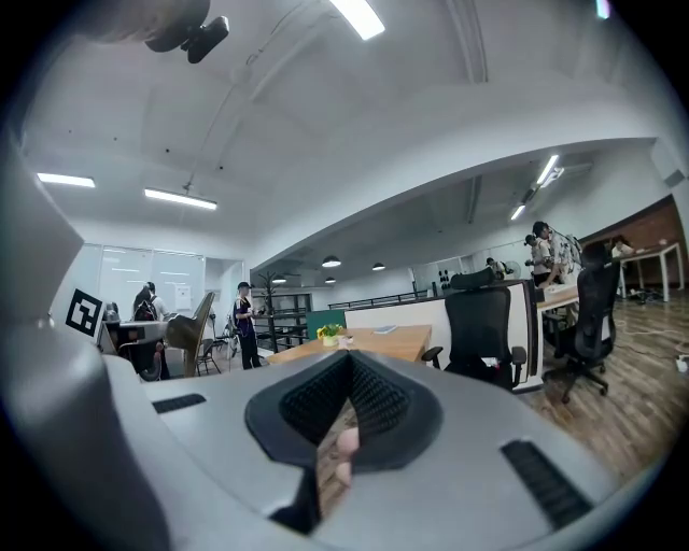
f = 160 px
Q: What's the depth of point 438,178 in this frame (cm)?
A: 137.5 cm.
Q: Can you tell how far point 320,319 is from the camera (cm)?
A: 207.1 cm.
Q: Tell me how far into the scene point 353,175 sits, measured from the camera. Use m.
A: 1.994 m.
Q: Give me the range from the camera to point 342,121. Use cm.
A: 201.6 cm.
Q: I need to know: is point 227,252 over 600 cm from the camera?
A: No.
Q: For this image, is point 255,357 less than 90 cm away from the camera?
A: No.
